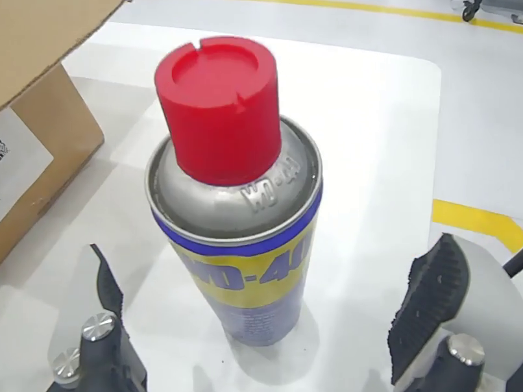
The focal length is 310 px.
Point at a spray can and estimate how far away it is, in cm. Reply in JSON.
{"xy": [233, 182], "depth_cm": 9.3}
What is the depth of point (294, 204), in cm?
10.1
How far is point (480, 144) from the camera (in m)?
1.17
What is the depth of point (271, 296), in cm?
14.0
